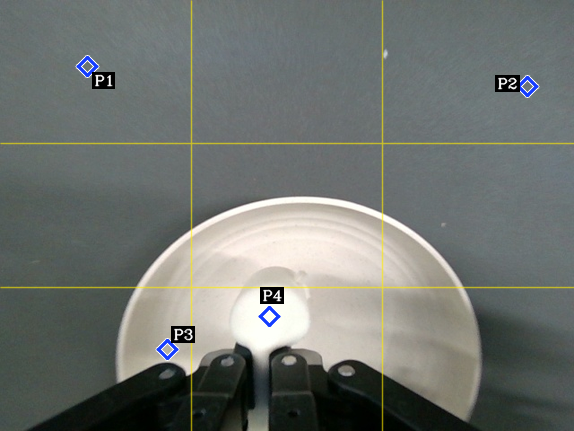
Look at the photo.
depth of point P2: 19 centimetres.
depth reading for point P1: 19 centimetres.
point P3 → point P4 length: 10 centimetres.
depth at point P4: 13 centimetres.
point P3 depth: 20 centimetres.
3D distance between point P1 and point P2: 24 centimetres.
